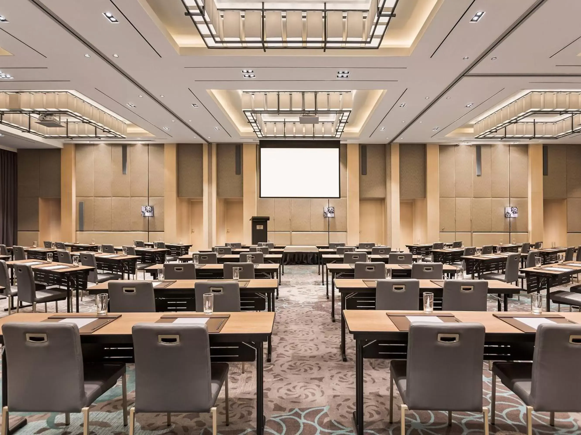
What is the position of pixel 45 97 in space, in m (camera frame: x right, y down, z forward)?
(-6.25, -3.09, 9.48)

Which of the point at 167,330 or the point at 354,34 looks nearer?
the point at 167,330

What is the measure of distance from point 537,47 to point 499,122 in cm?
484

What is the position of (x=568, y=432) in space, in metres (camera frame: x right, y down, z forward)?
(2.00, 1.55, 2.53)

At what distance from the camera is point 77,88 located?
863 cm

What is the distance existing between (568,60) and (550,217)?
1105 centimetres

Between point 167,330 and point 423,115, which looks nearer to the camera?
point 167,330

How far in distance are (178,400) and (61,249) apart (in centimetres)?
992

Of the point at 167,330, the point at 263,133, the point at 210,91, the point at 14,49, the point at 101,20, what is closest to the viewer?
the point at 167,330

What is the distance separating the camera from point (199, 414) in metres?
2.92

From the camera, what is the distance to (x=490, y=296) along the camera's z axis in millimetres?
7328

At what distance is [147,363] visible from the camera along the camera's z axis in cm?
209

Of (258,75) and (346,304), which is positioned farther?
(258,75)

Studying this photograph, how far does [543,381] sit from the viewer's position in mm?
2007

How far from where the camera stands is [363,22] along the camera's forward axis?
5.82 metres

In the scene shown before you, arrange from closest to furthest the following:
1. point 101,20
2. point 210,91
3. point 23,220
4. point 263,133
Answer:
point 101,20 → point 210,91 → point 263,133 → point 23,220

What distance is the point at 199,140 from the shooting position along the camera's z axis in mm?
14341

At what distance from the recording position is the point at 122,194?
15.1 meters

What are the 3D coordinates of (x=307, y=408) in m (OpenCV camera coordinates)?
(0.14, 1.59, 3.00)

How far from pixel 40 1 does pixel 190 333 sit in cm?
546

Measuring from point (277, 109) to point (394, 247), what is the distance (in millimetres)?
8082

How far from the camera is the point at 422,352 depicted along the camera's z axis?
6.67ft

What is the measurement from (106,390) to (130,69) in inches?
267
